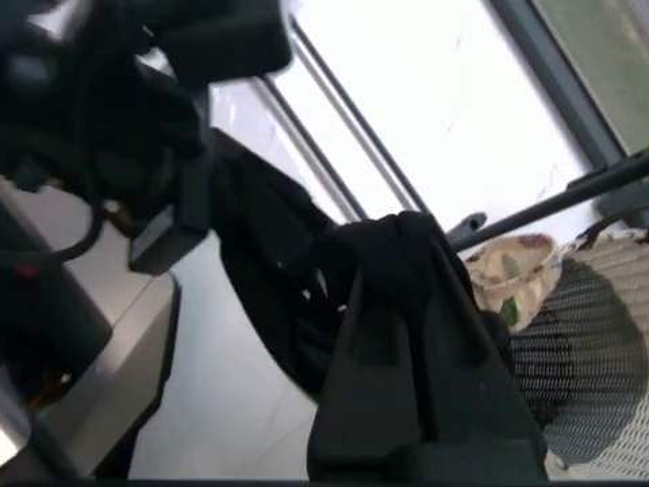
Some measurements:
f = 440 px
Could you estimate how far pixel 384,150 is from the camera in centimeters?
105.2 cm
need distance pixel 338,106 to pixel 258,138
Use centimeters.
21.8 cm
Please compute the straight-line distance between pixel 427,88 and pixel 345,103. Use centimeters.
25.8 cm
Between pixel 400,43 and pixel 303,20, how far is it in centimeters?
27.0 cm
Tell me the distance from the viewpoint to pixel 258,138. Use centimeters.
96.0 cm
Please tell me the depth of pixel 303,20 as seen from the camera. Use centimeters.
107.2 cm
Let me know the depth of pixel 338,106. Use centimeters.
104.4 cm
Quick one: depth of pixel 345,103 in centimeters?
105.2 cm
